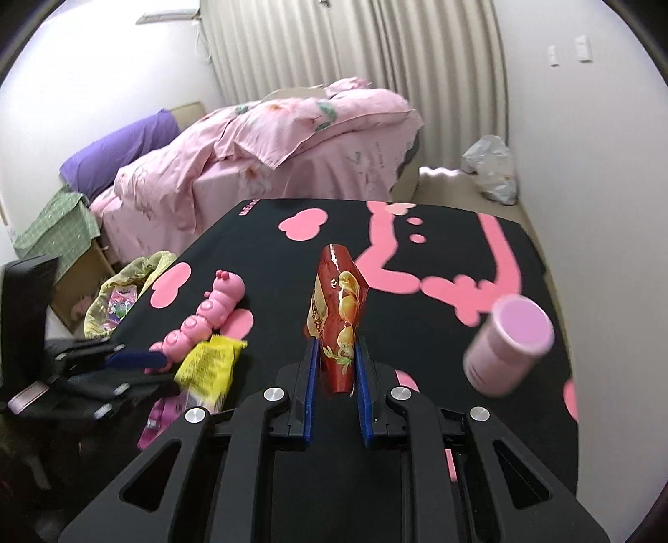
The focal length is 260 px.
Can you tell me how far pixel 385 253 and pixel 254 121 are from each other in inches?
15.07

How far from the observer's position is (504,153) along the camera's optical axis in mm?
1234

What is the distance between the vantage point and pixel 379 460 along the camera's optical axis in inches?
5.63

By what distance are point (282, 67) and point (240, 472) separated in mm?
2688

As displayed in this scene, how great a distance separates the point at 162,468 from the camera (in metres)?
0.044

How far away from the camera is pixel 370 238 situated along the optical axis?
1.106 ft

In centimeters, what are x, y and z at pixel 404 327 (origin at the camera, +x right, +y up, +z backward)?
(6.3, -4.2, -22.7)

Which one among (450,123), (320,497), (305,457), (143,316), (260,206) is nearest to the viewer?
(320,497)

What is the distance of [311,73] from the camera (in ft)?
5.691

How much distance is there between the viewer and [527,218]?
112.9 centimetres

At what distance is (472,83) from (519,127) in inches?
21.97

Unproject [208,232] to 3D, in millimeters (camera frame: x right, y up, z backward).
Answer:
(-223, 86, -409)

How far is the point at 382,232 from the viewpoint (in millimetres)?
343

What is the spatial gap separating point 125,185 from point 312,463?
1028mm

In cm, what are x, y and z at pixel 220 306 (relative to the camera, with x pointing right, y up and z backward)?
(-11.6, -2.6, -24.1)

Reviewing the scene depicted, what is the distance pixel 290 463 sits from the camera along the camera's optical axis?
5.75 inches

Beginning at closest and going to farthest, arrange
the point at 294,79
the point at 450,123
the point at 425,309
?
the point at 425,309 < the point at 450,123 < the point at 294,79

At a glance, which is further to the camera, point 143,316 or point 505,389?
point 143,316

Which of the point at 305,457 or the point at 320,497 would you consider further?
the point at 305,457

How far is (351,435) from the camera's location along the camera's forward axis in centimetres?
16.0

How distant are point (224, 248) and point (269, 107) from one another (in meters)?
0.317

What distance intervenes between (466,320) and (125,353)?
0.313m

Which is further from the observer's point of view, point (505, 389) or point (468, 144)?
point (468, 144)
